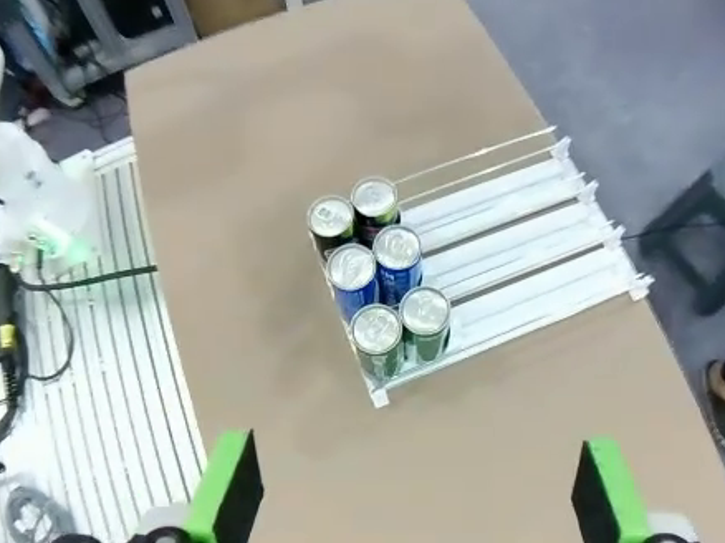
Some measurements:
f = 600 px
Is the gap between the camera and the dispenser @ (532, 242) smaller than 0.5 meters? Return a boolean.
false

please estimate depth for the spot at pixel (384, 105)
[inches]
34.5 inches

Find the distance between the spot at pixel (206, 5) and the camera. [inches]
78.9 inches

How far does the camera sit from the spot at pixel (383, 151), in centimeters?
84.5 centimeters

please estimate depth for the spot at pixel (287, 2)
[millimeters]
2037 millimeters

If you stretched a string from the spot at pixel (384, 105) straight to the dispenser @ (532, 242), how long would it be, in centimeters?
30.8 centimeters

